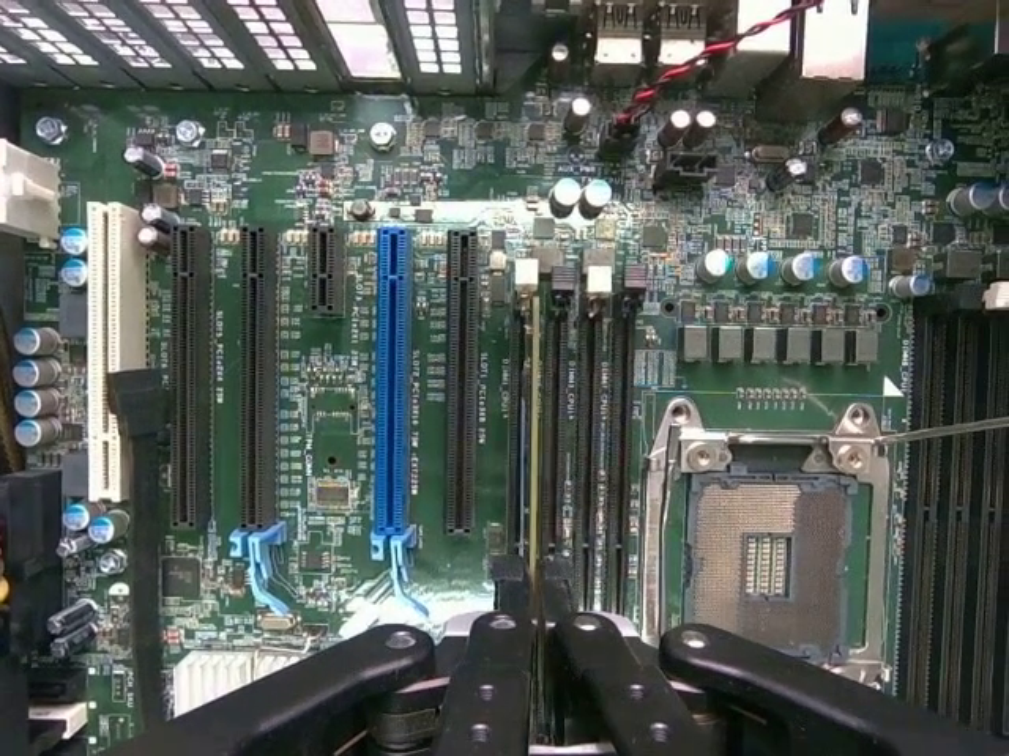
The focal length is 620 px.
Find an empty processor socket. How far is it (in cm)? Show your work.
Location: (773, 552)
Edges: (692, 563), (864, 569)
Span in pixels = √((864 − 692)² + (569 − 563)²) = 172 px
Physical span ≈ 5.5 cm
Distance from the camera = focal length × physical span ÷ span in pixels = 620 × 5.5 ÷ 172 = 19.8 cm
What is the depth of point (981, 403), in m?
0.190
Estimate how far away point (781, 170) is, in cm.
18.1
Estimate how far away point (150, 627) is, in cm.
18.8
